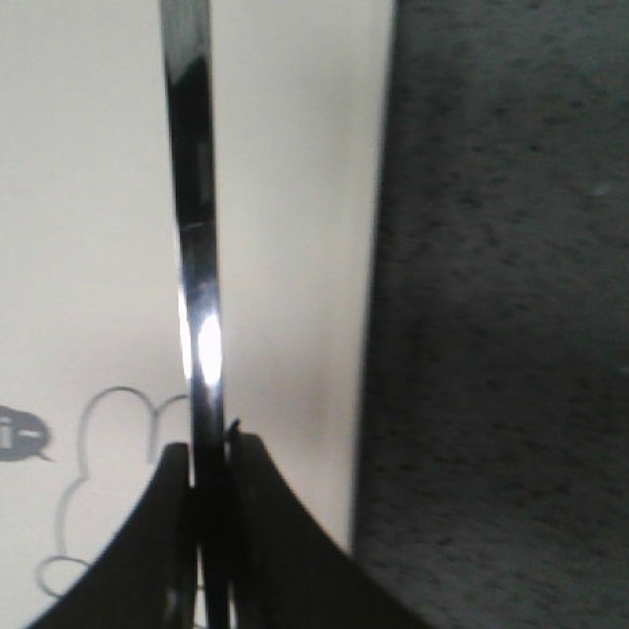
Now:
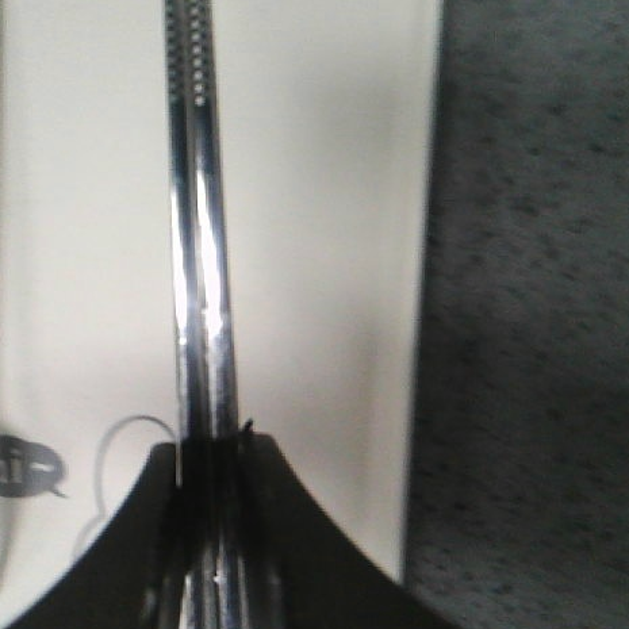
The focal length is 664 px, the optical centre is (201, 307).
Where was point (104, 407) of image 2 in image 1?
[88, 380]
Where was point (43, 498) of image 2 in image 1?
[31, 462]
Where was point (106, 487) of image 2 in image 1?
[88, 452]
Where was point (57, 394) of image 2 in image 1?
[44, 368]
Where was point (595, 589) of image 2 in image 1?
[527, 541]
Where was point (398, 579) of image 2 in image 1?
[351, 533]
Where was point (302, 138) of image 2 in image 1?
[270, 135]
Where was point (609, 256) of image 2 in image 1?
[542, 244]
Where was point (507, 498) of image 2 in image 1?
[450, 460]
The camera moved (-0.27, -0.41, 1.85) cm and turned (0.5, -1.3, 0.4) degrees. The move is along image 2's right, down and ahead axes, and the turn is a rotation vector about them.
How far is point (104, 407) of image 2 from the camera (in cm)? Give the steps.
Match in image 1: (88, 380)
Lens distortion: small
With the camera's turn undone = (88, 380) rotated by (-0.5, 1.3, -0.4) degrees = (104, 386)
Shift in y = 386 - 407 = -21 px
Pixels from centre = 386 - 307 = 79 px
Depth = (focal length * move down - pixels from centre * move ahead) / shift = (664 * (-0.41) - 79 * 1.85) / (-21) = (-272.24 - 146.15) / (-21) = -418.39 / (-21) = 19.9 cm
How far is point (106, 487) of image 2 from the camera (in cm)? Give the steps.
Match in image 1: (88, 452)
Lens distortion: small
With the camera's turn undone = (88, 452) rotated by (-0.5, 1.3, -0.4) degrees = (104, 458)
Shift in y = 458 - 487 = -29 px
Pixels from centre = 458 - 307 = 151 px
Depth = (focal length * move down - pixels from centre * move ahead) / shift = (664 * (-0.41) - 151 * 1.85) / (-29) = (-272.24 - 279.35) / (-29) = -551.59 / (-29) = 19.0 cm
